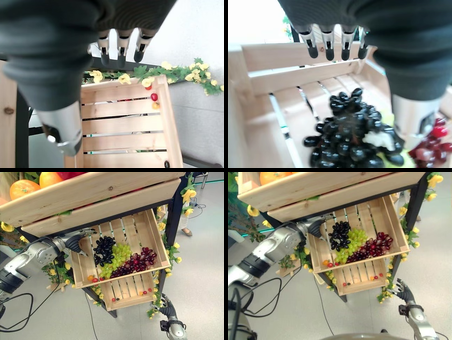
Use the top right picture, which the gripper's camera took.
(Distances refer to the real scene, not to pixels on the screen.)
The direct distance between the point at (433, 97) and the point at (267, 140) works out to 0.25 m.
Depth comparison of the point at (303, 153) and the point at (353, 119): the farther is the point at (303, 153).
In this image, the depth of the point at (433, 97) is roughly 0.07 m.
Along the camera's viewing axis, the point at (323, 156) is 0.15 m out.
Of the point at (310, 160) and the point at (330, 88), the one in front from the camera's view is the point at (310, 160).
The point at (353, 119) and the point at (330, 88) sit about 0.20 m from each other.
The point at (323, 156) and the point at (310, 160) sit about 0.04 m from each other.
